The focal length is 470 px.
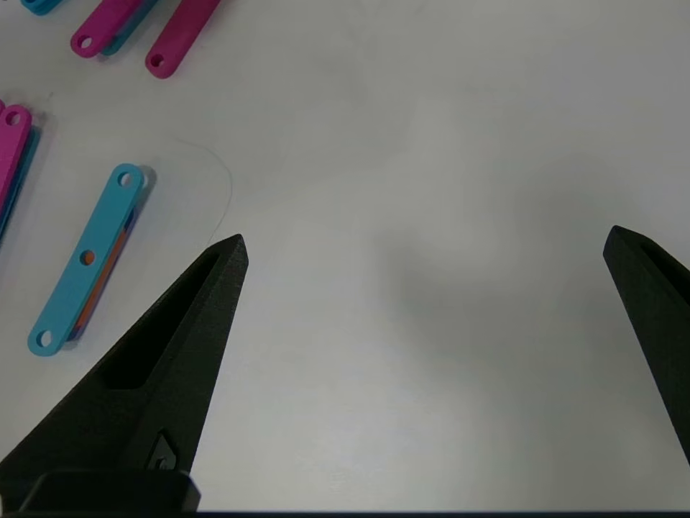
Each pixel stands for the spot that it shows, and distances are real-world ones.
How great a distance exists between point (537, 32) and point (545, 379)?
0.200m

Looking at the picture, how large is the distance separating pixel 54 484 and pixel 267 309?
0.203m

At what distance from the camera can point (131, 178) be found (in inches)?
11.50

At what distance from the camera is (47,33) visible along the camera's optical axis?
33.5cm

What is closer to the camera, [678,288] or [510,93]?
[678,288]

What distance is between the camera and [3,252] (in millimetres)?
309

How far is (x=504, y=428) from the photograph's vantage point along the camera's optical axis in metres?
0.229

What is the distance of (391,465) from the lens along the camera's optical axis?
0.236 m

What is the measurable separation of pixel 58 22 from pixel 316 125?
19.9 cm

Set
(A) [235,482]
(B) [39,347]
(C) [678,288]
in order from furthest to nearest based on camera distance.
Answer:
(B) [39,347] → (A) [235,482] → (C) [678,288]

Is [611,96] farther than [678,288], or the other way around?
[611,96]

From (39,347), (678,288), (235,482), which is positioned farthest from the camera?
(39,347)

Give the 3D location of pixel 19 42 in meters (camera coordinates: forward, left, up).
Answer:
(0.338, 0.218, 0.145)

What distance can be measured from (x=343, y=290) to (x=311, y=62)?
143 millimetres

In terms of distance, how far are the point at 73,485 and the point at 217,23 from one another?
31.0 cm

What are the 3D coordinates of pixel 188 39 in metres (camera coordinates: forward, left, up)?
(0.307, 0.098, 0.138)

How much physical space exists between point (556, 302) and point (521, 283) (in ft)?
0.068

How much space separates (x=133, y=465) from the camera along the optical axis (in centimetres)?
7.0

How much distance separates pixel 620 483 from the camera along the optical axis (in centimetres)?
21.3

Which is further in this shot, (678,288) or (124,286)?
(124,286)

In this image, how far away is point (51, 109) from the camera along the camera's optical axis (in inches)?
12.70

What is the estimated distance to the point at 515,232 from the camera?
248mm

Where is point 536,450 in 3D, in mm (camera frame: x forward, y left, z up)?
(224, -96, -95)
